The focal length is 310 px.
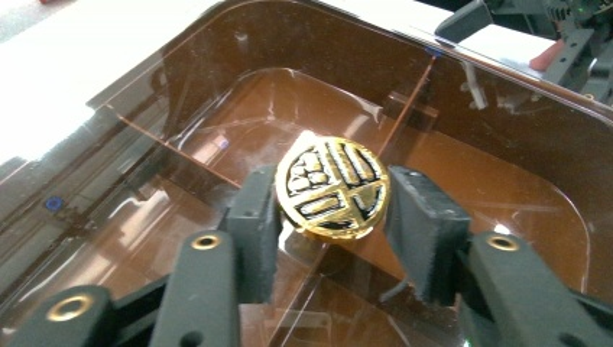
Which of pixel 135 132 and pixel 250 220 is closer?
pixel 250 220

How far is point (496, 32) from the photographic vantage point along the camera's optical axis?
10.60 inches

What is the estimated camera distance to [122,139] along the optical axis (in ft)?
0.549

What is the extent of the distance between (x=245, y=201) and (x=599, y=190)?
7.75 inches

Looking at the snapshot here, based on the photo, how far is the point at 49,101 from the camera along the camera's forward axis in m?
0.241

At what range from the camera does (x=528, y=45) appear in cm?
25.9

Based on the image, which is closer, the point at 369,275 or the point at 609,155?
the point at 369,275

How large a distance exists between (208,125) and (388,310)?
15.8 centimetres

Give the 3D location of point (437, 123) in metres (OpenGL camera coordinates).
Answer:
(0.086, 0.033, -0.207)

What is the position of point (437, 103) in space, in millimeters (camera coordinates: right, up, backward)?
(82, 44, -196)

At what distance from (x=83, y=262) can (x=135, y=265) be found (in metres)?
0.028

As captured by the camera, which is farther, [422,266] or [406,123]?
[406,123]

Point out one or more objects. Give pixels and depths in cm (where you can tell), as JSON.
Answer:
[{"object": "lid", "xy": [217, 87], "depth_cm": 21.7}, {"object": "box", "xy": [505, 123], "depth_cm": 18.3}, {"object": "round gold knob", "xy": [333, 188]}]

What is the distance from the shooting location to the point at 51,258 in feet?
0.538

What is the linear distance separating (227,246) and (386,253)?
12.1 centimetres

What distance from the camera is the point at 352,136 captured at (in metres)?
0.212

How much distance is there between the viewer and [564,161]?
0.584ft

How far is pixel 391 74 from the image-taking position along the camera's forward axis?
0.660ft
